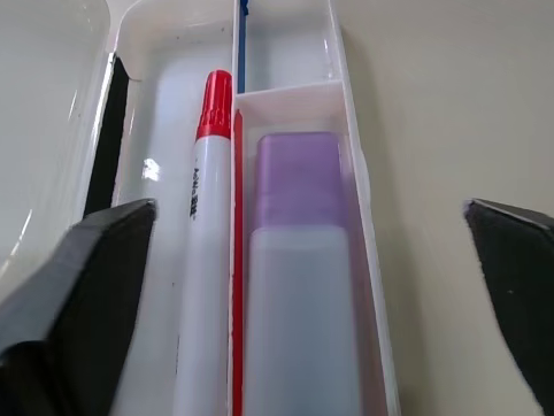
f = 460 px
Question: Let me know the depth of the thin blue pen stick located at (243, 46). Reply in plain English.
Answer: The picture puts the thin blue pen stick located at (243, 46) at a depth of 173 mm.

Question: Quick one: depth of the thin red pen stick located at (237, 283)? Reply in plain English.
Answer: The distance from the camera to the thin red pen stick located at (237, 283) is 126 mm.

Question: Which is nearer to the camera, would you say: the red marker located at (204, 261) or the spot at pixel (418, 21)? Reply in plain English.
Answer: Comparing the red marker located at (204, 261) and the spot at pixel (418, 21), the smaller distance from the camera belongs to the red marker located at (204, 261).

Question: Tell me the distance from the camera to the lavender marker located at (298, 295). Reply in plain English.
Answer: The distance between the camera and the lavender marker located at (298, 295) comes out to 120 mm.

Question: How much extra depth does the spot at pixel (209, 324) have over the spot at pixel (113, 230)? Reply in plain English.
Answer: Behind the spot at pixel (113, 230), at a greater camera distance, sits the spot at pixel (209, 324), by 44 mm.

Question: Does the camera see the spot at pixel (363, 21) from a shorter distance than the spot at pixel (347, 300)?
Answer: No.

